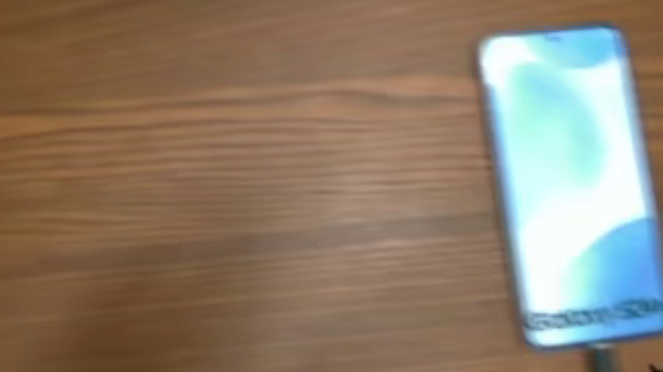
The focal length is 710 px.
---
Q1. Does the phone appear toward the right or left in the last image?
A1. Right

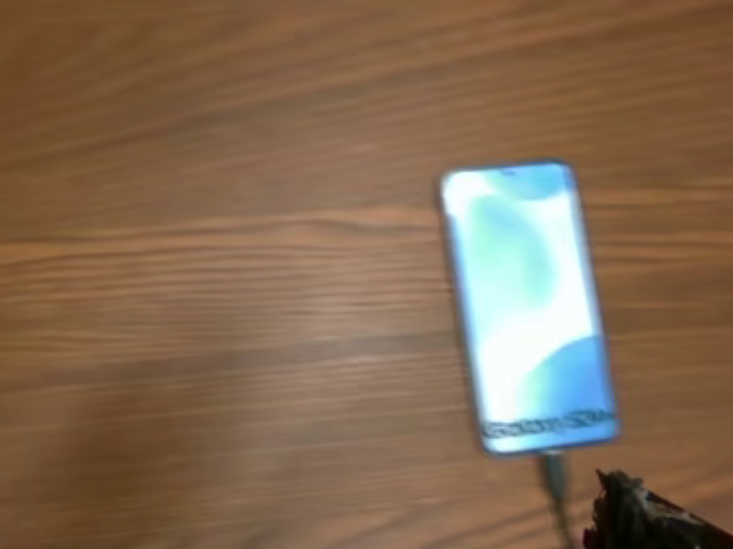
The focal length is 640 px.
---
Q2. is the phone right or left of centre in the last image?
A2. Right

